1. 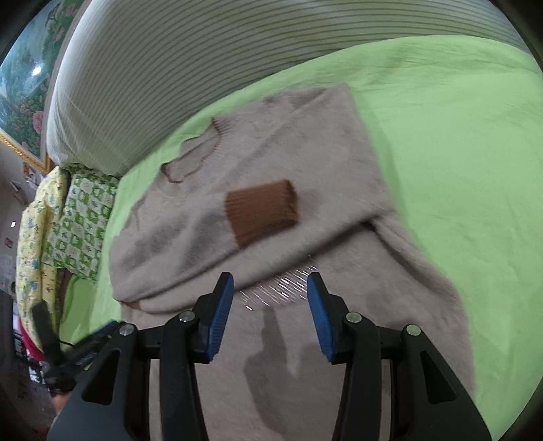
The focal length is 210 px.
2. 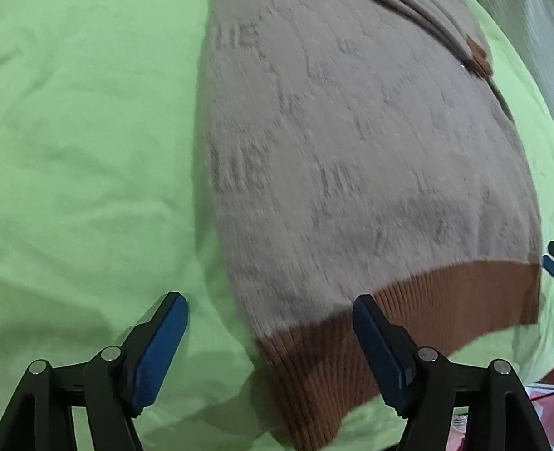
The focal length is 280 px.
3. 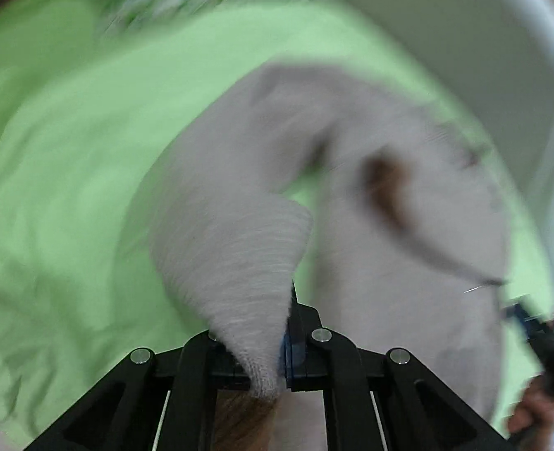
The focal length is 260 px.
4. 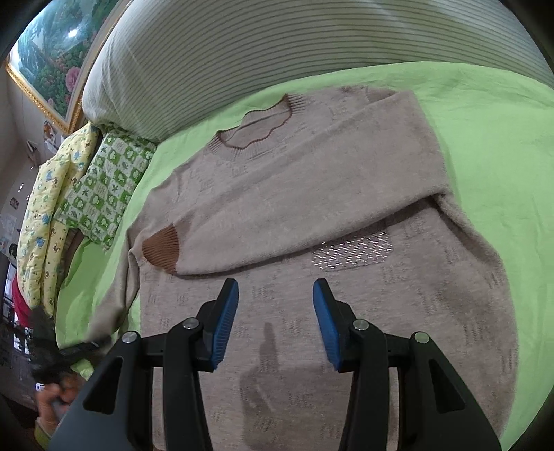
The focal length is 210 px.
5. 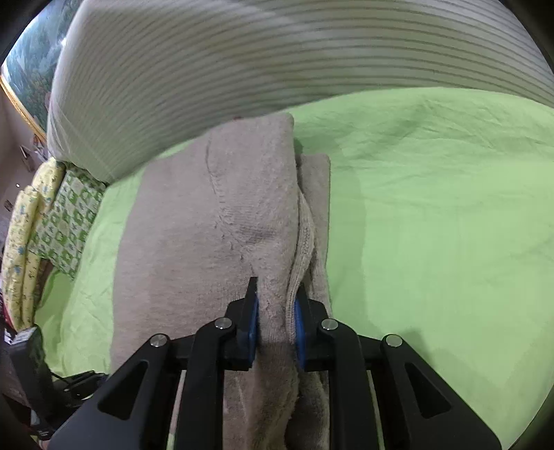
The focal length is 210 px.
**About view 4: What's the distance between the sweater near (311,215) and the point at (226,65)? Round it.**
0.28 m

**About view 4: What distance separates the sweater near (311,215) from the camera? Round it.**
0.21 m

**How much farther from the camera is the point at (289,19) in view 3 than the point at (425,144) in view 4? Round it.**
0.12 m

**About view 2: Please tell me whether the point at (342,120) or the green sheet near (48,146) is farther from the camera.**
The point at (342,120)

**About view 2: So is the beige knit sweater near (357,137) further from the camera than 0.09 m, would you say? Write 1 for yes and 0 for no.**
1

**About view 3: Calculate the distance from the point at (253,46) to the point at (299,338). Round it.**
0.30 m

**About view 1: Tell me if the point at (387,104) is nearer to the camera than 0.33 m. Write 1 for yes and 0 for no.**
1

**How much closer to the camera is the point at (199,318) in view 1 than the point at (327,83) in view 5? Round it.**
0.06 m

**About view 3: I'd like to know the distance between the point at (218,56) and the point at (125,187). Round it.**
0.17 m

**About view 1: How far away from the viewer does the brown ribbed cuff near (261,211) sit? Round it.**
0.18 m

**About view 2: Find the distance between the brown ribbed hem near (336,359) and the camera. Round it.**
0.13 m

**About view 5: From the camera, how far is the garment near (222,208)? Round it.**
0.13 m

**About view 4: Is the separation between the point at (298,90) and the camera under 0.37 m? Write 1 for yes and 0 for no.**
1

